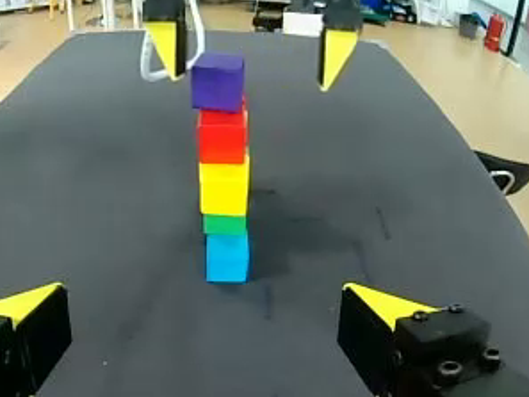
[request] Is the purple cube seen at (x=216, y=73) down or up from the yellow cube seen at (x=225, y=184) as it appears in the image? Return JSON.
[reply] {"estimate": "up"}
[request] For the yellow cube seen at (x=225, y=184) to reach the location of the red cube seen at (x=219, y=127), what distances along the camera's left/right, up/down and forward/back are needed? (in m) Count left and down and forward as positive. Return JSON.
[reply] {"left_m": 0.003, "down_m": -0.036, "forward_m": -0.010}
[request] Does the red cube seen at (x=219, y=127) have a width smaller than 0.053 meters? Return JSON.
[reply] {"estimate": true}
